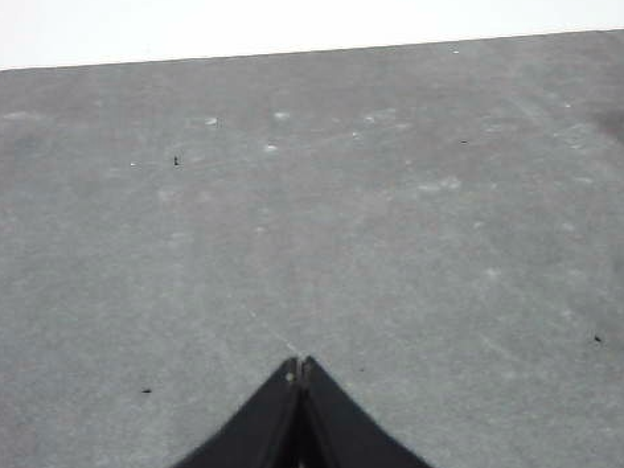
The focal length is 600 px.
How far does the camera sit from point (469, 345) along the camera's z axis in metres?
0.293

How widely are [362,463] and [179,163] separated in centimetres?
41.3

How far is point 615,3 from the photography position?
2.439 feet

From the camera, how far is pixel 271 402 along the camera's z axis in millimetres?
106

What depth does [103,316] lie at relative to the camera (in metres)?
0.315

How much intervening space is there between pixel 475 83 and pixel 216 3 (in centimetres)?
29.8

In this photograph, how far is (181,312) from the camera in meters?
0.317

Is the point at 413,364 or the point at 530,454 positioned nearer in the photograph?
the point at 530,454

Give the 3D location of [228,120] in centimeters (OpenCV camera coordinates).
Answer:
(-7.6, -10.2, 54.5)

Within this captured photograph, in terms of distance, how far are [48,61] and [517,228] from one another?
55.8cm

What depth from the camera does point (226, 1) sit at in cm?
68.0

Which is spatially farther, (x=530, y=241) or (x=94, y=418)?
(x=530, y=241)

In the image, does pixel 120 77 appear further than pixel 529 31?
No

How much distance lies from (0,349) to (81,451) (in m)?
0.085

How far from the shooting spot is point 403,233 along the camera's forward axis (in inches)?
14.94

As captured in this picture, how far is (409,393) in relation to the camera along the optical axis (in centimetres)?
26.8

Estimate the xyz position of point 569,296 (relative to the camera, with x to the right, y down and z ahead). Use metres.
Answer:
(0.137, 0.034, 0.324)

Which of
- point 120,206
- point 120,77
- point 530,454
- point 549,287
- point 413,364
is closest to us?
point 530,454

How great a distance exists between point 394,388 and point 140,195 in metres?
0.245

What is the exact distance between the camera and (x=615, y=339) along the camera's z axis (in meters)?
0.296

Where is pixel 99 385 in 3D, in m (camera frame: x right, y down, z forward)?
(-0.098, 0.070, 0.274)

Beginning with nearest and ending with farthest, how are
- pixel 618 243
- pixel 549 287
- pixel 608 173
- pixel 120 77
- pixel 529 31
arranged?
pixel 549 287
pixel 618 243
pixel 608 173
pixel 120 77
pixel 529 31

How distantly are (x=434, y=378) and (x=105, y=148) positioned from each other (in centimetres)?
34.7
